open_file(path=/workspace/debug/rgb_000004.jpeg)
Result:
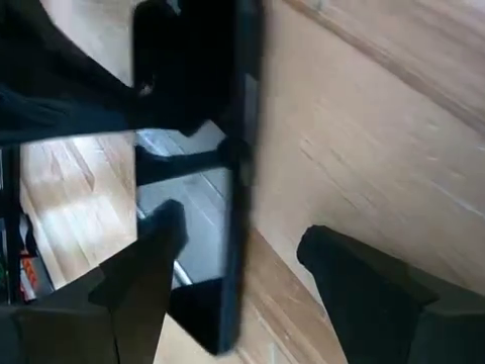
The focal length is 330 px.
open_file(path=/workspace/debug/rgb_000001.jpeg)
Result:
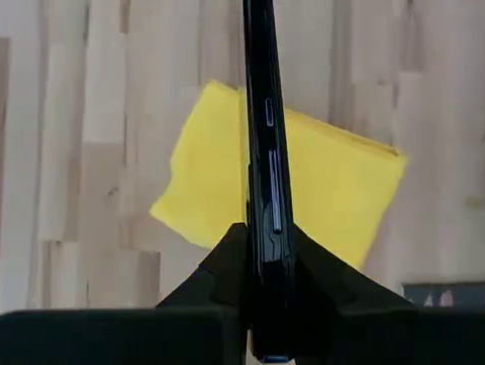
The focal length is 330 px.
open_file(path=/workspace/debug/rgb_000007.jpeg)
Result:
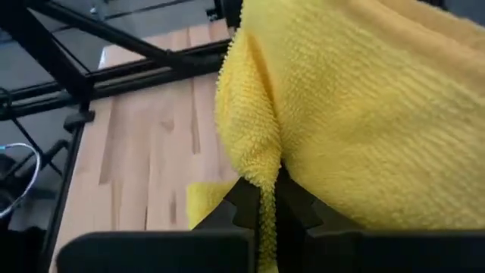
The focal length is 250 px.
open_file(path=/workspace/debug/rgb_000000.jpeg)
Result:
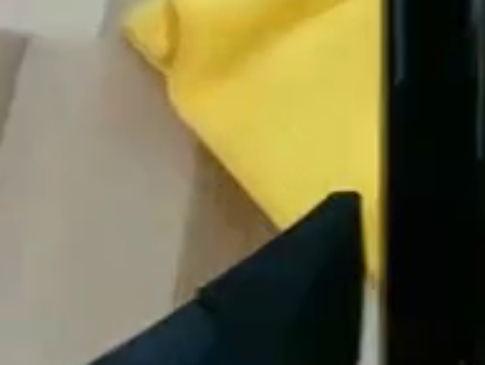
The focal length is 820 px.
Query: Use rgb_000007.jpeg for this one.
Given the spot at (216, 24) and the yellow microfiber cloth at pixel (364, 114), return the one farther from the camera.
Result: Between the yellow microfiber cloth at pixel (364, 114) and the spot at (216, 24), the one that lies farther from the camera is the spot at (216, 24).
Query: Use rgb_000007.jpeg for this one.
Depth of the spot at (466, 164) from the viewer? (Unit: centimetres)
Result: The spot at (466, 164) lies at roughly 7 cm from the camera.
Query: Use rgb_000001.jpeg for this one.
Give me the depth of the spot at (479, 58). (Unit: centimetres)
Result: Measured from the camera, the spot at (479, 58) is 30 cm away.
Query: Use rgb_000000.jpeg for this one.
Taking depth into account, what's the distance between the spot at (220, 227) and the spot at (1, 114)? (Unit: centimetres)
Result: Between the spot at (220, 227) and the spot at (1, 114), the distance is 9 cm.
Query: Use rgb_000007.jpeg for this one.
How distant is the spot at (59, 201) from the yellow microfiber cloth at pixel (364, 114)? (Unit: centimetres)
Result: The yellow microfiber cloth at pixel (364, 114) and the spot at (59, 201) sit about 46 cm from each other.
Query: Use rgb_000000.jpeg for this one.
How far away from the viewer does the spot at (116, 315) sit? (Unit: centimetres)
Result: Relative to the camera, the spot at (116, 315) sits at a depth of 31 cm.
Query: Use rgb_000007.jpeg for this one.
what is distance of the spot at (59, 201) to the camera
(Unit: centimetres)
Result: The spot at (59, 201) lies at roughly 38 cm from the camera.
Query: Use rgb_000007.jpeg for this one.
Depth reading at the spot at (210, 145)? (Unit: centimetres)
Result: As far as I can tell, the spot at (210, 145) is 41 cm from the camera.
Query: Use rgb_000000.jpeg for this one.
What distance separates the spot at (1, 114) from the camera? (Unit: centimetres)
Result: Seen from the camera, the spot at (1, 114) lies at a depth of 33 cm.
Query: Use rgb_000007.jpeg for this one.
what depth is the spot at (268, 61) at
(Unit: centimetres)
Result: The range from the camera to the spot at (268, 61) is 9 cm.
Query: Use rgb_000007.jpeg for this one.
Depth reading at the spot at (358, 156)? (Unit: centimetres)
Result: Measured from the camera, the spot at (358, 156) is 8 cm away.
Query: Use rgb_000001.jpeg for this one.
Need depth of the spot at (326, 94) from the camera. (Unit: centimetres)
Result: As far as I can tell, the spot at (326, 94) is 31 cm from the camera.
